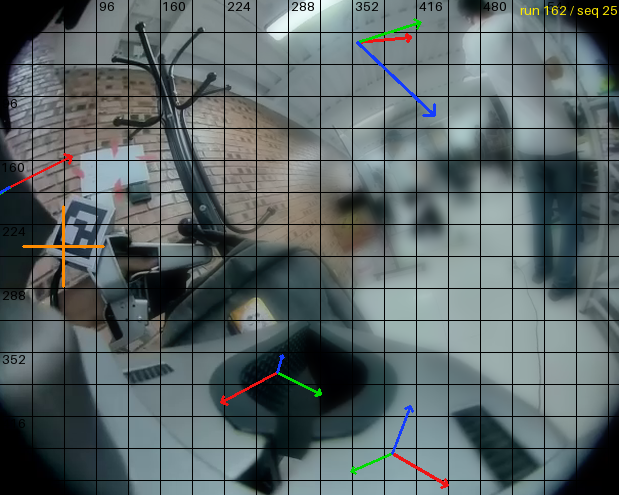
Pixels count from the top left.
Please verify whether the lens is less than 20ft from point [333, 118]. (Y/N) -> Y
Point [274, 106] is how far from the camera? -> About 5.3ft
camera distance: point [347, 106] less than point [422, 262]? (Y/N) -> N
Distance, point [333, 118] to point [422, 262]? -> About 10.5ft
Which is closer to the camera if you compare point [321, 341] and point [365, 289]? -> Point [321, 341]
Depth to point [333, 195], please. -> About 6.8ft
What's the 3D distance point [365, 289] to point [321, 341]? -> About 5.6ft
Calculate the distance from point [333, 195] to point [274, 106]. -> About 4.8ft
